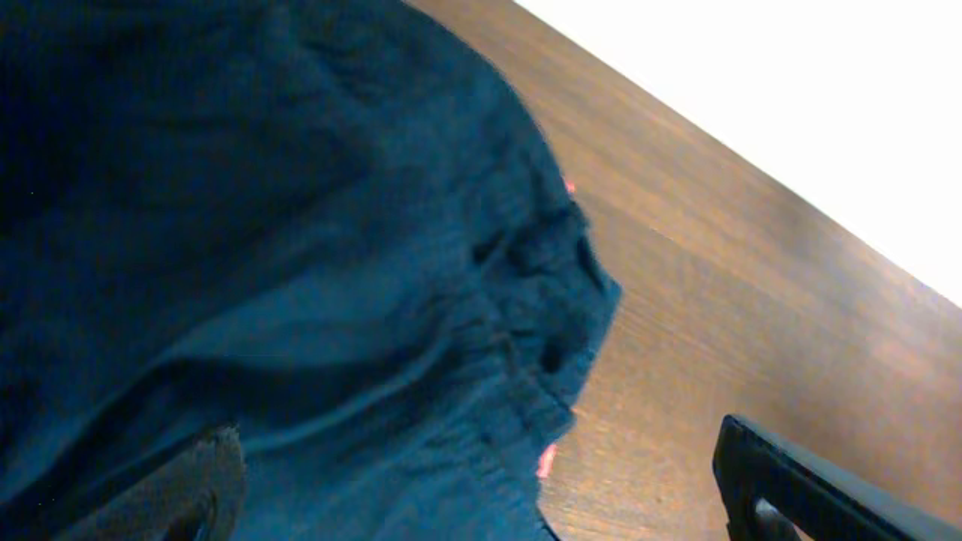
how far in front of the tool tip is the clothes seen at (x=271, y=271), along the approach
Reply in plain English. Ignoring sideways offset, the clothes seen at (x=271, y=271) is ahead of the fingertips along the approach axis by 7 centimeters.
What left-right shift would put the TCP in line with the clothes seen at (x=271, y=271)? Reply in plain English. Compared with the fingertips, the clothes seen at (x=271, y=271) sits off to the side by 7 centimeters left.
